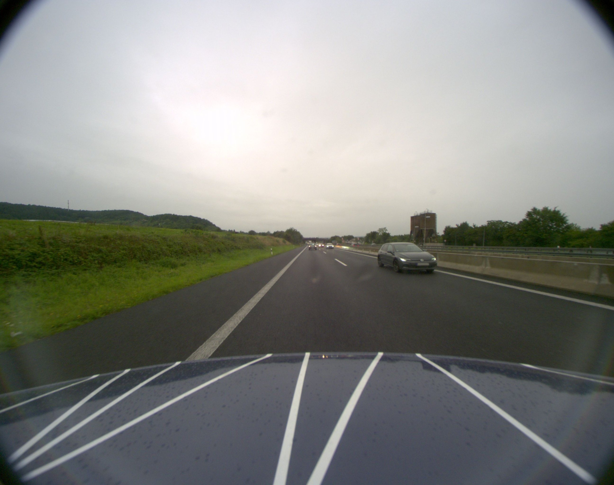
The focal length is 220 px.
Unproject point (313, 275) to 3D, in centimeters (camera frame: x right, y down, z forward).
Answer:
(27, 158, 1125)

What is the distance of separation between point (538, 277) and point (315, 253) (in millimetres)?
25184

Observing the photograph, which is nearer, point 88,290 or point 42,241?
point 88,290

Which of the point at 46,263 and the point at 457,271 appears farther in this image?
the point at 457,271

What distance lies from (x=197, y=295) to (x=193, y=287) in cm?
217

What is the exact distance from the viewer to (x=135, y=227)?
67.9 ft

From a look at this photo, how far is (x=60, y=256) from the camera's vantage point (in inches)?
336

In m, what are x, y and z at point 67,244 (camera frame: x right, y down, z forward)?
(-10.15, -0.01, 9.10)

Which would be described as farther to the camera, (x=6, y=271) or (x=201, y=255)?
(x=201, y=255)

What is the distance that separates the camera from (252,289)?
8.03m

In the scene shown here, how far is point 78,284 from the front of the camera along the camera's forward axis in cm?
786

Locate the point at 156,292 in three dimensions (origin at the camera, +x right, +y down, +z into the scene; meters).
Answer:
(-5.43, 1.72, 7.75)

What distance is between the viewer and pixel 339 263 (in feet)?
54.3

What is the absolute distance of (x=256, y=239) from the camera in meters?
44.2

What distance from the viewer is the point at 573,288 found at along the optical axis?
5.93 meters

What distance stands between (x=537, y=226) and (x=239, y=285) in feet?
265

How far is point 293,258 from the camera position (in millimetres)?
23791

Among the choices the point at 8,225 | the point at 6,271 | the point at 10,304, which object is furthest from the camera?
the point at 8,225

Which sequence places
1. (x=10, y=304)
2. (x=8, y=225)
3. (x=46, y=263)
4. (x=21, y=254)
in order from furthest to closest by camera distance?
(x=8, y=225) → (x=46, y=263) → (x=21, y=254) → (x=10, y=304)

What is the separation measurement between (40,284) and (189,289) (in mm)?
4317

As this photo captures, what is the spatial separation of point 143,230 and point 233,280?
15.6 metres

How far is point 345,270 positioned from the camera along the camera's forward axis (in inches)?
501

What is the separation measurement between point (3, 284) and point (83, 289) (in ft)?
5.57
